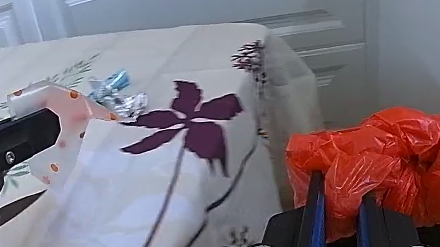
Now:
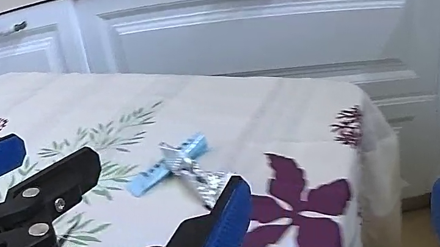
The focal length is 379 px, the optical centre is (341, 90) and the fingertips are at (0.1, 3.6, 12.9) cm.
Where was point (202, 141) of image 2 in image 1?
[124, 75]
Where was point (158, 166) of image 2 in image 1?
[89, 98]
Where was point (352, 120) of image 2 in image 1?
[251, 51]
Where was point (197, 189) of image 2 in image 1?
[114, 108]
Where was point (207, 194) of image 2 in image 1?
[121, 111]
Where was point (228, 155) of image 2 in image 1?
[145, 85]
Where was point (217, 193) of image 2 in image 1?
[130, 110]
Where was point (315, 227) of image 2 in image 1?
[202, 129]
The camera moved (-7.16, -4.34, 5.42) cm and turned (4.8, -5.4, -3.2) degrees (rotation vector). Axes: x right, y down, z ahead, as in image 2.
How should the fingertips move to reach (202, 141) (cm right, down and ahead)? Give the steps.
In image 1: (124, 75)
Lens distortion: too large to triangulate
Depth ≈ 32.7 cm
Right of the camera ≈ -12.7 cm
Down from the camera ≈ 4.7 cm
From the fingertips = (right, down, depth) − fingertips = (-12.7, 4.7, 32.7) − (0.1, 3.6, 12.9) = (-12.8, 1.1, 19.8) cm
Would closing now pinch that exact spot? no
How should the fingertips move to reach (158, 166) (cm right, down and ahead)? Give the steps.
In image 1: (89, 98)
Lens distortion: too large to triangulate
Depth ≈ 29.8 cm
Right of the camera ≈ -16.0 cm
Down from the camera ≈ 6.7 cm
From the fingertips = (right, down, depth) − fingertips = (-16.0, 6.7, 29.8) − (0.1, 3.6, 12.9) = (-16.1, 3.1, 16.9) cm
Would closing now pinch that exact spot? no
